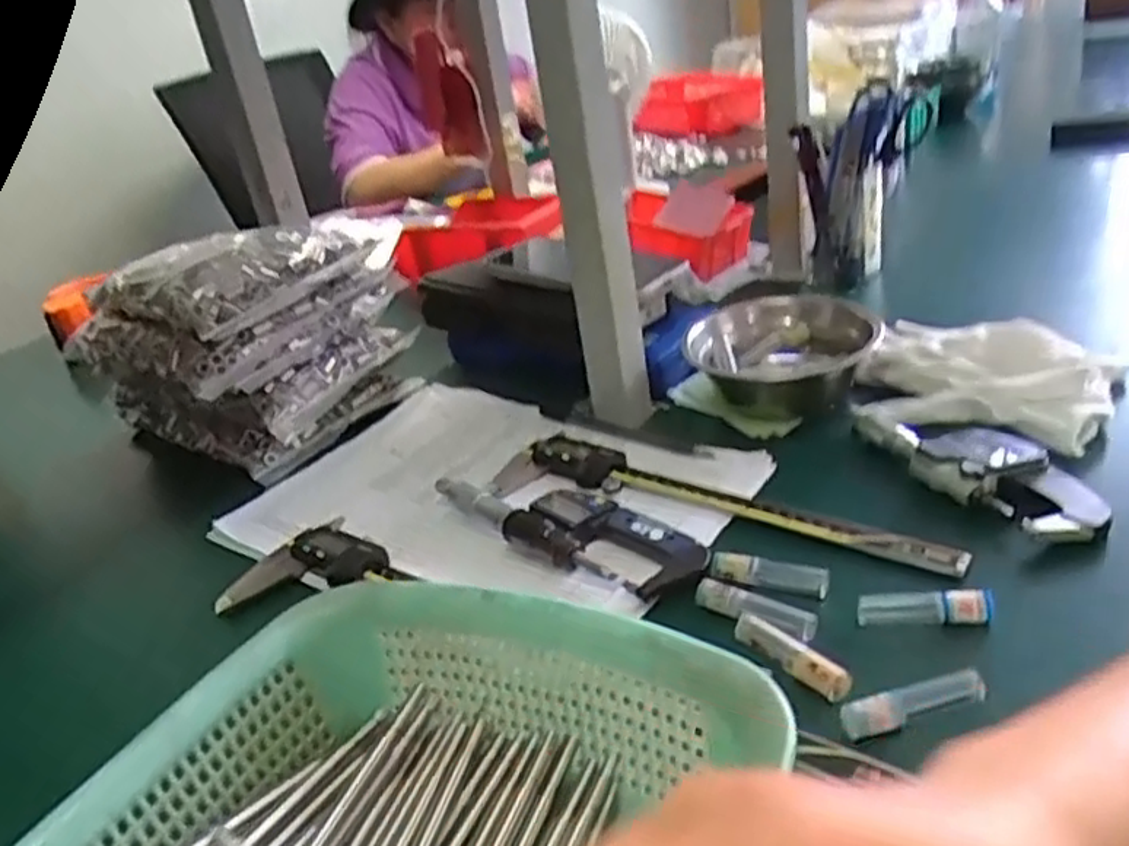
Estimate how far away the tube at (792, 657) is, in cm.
39.5
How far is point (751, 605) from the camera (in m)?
0.418
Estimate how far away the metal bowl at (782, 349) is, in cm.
60.0
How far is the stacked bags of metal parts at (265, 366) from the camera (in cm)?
67.9
